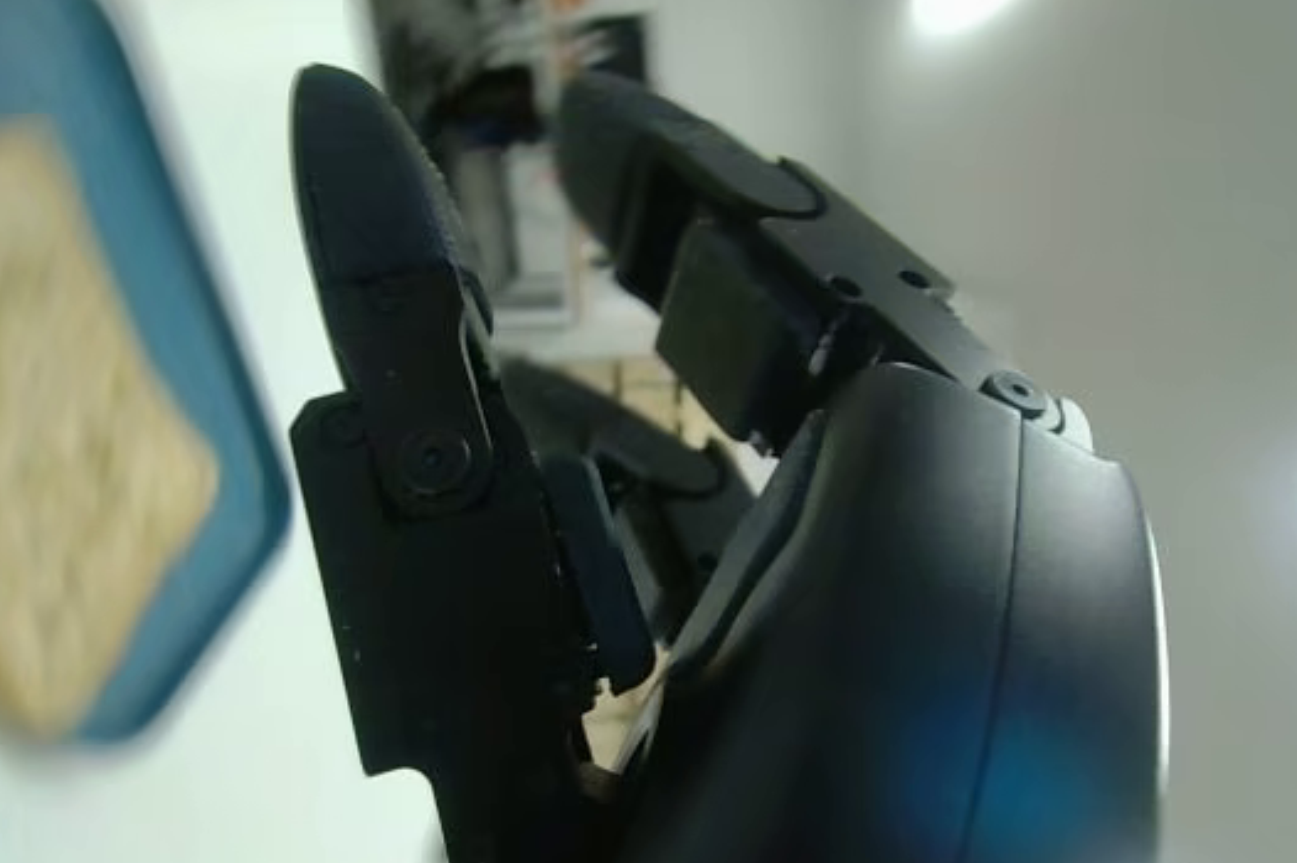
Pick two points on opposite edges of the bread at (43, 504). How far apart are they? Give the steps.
Real size ≈ 17.4 cm
Endpoints: (43, 122), (43, 733)
Size in the image = 733 − 122 = 611 px
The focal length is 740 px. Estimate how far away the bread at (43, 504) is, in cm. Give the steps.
Distance from the camera = focal length × real size ÷ size in the image = 740 × 17.4 ÷ 611 = 21.1 cm
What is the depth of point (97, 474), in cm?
22.6
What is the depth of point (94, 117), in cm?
23.5
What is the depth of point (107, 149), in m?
0.240
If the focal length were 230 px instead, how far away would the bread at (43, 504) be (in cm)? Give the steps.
Distance from the camera = focal length × real size ÷ size in the image = 230 × 17.4 ÷ 611 = 6.5 cm
